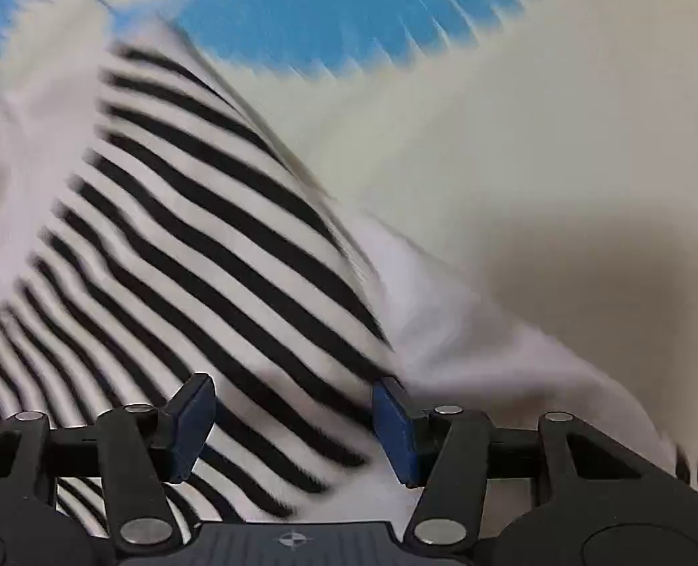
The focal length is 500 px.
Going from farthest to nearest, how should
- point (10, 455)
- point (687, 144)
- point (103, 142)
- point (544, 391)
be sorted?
point (103, 142)
point (687, 144)
point (544, 391)
point (10, 455)

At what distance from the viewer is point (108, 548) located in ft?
0.17

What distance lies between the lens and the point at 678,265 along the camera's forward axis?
16.1 cm

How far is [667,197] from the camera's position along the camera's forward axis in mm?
165

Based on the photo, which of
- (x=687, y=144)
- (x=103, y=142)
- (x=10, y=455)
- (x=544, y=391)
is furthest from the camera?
(x=103, y=142)

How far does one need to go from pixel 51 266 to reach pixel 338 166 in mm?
151

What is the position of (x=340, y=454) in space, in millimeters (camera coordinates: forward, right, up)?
(168, -2, -60)

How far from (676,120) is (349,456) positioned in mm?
185

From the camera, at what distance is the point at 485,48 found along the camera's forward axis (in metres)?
0.19

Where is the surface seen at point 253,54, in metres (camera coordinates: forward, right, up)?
(0.220, -0.044, 0.110)

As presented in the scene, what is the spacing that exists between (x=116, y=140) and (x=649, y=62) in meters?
0.25

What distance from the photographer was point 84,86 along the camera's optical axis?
22.6cm

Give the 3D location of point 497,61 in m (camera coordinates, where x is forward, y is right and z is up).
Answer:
(0.190, 0.064, 0.092)

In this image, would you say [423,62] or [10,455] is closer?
[10,455]

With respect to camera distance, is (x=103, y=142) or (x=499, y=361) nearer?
(x=499, y=361)

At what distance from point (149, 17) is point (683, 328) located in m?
0.30

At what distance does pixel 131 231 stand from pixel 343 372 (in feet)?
0.38

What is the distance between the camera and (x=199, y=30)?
0.23 m

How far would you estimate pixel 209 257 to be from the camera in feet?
0.63

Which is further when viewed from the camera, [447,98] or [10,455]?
[447,98]

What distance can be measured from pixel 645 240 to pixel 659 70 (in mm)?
77

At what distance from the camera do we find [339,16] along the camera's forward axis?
0.694 feet

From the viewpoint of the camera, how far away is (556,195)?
6.97 inches
